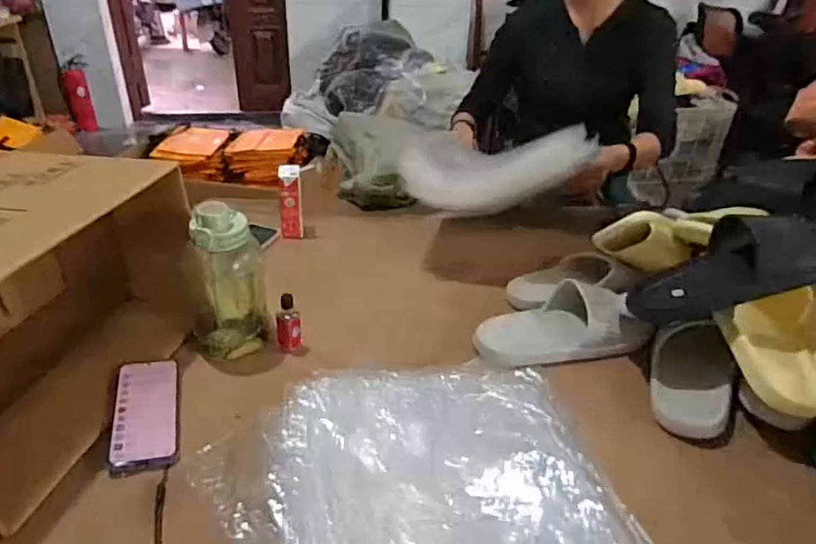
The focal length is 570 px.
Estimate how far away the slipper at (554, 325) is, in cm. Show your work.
Opposite edges: (474, 346), (649, 325)
Real size across the view: about 26.5 cm
Size in the image = sqrt((649 - 474)^2 + (346 - 325)^2) = 176 px
Depth = focal length * real size / size in the image = 570 * 26.5 / 176 = 85.8 cm
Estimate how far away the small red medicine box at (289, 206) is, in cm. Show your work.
Opposite edges: (289, 164), (292, 239)
Real size across the view: about 14.9 cm
Size in the image = sqrt((292 - 289)^2 + (239 - 164)^2) = 75 px
Depth = focal length * real size / size in the image = 570 * 14.9 / 75 = 113.2 cm
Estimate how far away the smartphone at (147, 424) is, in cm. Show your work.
Opposite edges: (140, 363), (138, 472)
Real size across the view: about 13.8 cm
Size in the image = sqrt((140 - 138)^2 + (472 - 363)^2) = 109 px
Depth = focal length * real size / size in the image = 570 * 13.8 / 109 = 72.2 cm
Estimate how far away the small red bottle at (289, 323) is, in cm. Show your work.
Opposite edges: (286, 292), (290, 353)
Real size across the view: about 8.9 cm
Size in the image = sqrt((290 - 286)^2 + (353 - 292)^2) = 61 px
Depth = focal length * real size / size in the image = 570 * 8.9 / 61 = 83.2 cm
